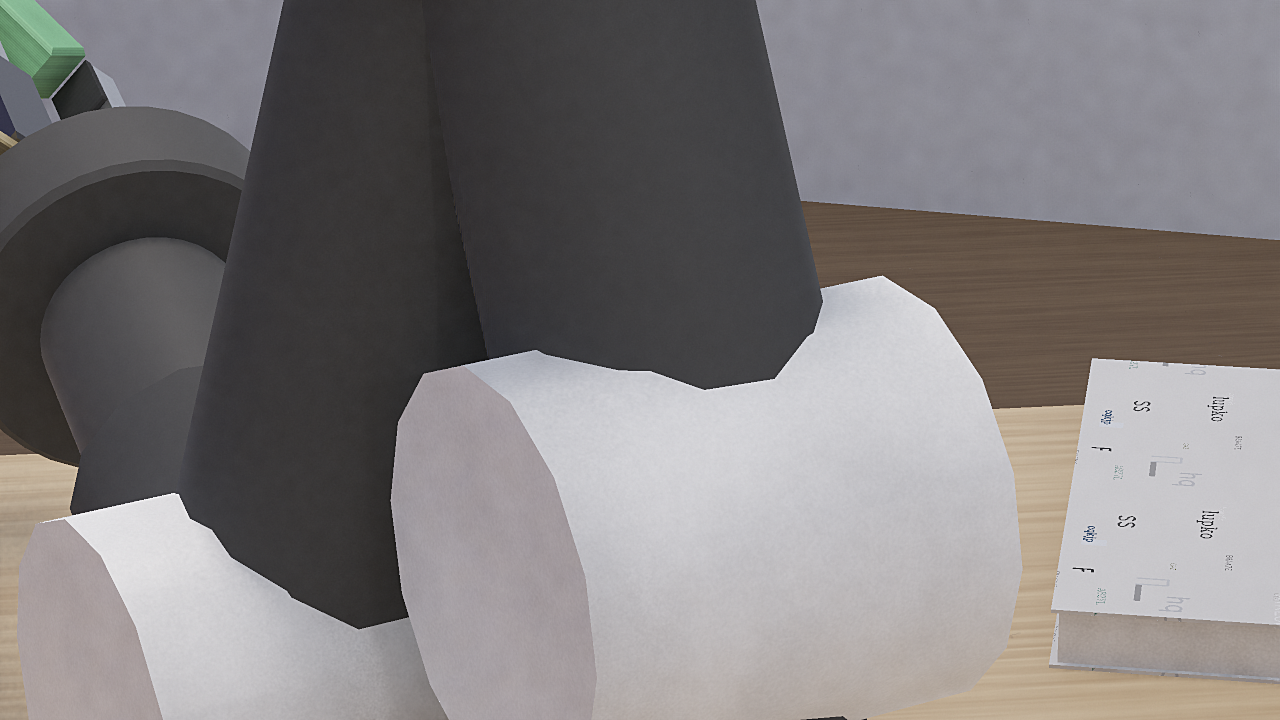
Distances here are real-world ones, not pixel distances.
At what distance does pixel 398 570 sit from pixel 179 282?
14.3cm

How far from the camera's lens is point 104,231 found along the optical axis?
3.148ft

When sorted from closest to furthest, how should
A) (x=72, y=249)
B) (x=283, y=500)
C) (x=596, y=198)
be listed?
(x=596, y=198)
(x=283, y=500)
(x=72, y=249)

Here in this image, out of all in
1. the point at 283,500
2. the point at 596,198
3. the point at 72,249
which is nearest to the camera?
the point at 596,198

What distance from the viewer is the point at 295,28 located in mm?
804

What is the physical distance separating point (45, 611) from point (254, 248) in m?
0.10

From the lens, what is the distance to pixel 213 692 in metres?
0.81

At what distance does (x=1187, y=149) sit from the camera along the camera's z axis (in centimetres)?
319.0

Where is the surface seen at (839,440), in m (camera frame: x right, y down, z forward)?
(0.036, 0.015, 0.768)

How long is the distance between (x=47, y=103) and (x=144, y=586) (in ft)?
8.62

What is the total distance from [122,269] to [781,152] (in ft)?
0.71

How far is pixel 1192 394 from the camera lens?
119.0 centimetres

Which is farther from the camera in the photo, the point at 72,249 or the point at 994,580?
the point at 72,249

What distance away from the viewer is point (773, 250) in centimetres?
77.8

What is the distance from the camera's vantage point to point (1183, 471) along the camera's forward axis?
1142mm

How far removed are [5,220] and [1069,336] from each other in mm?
2121

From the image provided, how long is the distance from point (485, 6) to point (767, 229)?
0.216ft

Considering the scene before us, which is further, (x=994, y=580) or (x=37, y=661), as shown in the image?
(x=37, y=661)

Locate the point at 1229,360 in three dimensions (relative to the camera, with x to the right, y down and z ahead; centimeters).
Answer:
(41.7, 0.0, 298.6)

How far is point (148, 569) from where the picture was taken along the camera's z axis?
82.1 centimetres

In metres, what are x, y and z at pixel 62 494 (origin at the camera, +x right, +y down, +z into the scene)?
(-0.160, 0.037, 1.170)

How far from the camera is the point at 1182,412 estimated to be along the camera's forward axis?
3.866ft
